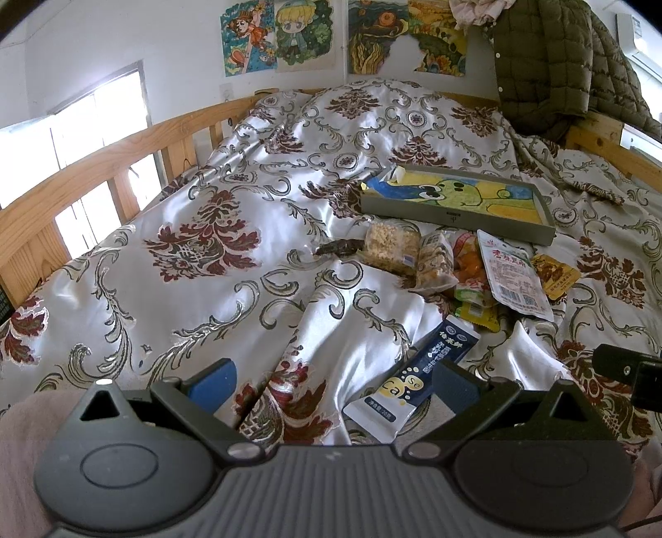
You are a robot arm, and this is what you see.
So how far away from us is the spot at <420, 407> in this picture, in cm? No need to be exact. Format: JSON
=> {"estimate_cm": 22}
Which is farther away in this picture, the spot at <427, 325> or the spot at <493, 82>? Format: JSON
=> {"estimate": "spot at <493, 82>"}
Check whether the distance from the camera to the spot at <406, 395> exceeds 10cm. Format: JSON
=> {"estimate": true}
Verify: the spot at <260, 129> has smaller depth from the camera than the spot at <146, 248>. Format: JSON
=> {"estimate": false}
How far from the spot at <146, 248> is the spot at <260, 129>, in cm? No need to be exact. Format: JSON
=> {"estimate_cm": 63}
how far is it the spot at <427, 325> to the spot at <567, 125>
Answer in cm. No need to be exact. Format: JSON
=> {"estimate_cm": 94}
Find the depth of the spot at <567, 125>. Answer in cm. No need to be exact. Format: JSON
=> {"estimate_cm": 67}
